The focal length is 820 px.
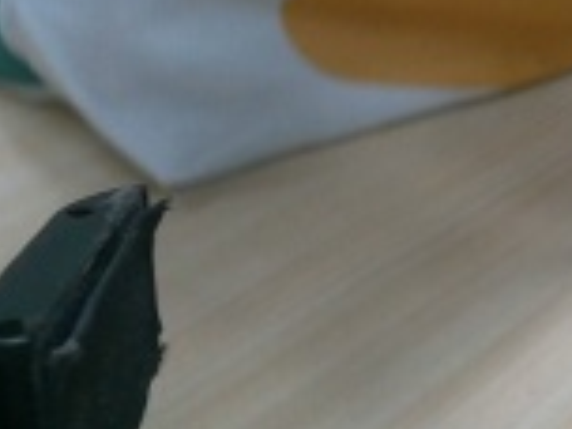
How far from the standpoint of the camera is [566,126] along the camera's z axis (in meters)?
0.221

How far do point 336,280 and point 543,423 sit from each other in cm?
5.4

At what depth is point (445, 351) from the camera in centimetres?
17.8

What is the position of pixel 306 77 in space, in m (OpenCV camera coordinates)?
(0.005, -0.030, 0.177)

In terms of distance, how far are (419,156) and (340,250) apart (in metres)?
0.037

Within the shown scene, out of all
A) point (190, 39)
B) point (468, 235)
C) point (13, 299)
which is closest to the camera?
point (13, 299)

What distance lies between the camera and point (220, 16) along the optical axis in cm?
16.0

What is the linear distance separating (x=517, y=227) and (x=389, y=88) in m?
0.048

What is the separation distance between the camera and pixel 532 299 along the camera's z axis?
0.187 metres

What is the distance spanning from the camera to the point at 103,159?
20.1 centimetres

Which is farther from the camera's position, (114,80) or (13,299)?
(114,80)

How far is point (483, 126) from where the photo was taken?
218 millimetres

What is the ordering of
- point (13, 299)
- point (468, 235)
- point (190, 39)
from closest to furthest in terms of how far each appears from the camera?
point (13, 299)
point (190, 39)
point (468, 235)

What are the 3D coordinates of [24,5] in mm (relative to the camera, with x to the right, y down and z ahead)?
(-53, -43, 169)

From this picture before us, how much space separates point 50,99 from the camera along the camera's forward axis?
0.210 metres

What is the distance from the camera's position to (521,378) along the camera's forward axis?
0.576ft

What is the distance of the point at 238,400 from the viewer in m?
0.168

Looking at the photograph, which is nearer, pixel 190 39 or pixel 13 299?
pixel 13 299

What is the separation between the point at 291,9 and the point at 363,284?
0.211 feet

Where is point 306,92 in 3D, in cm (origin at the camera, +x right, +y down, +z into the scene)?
(0.5, -2.7, 18.0)

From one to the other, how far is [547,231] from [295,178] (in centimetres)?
6.4
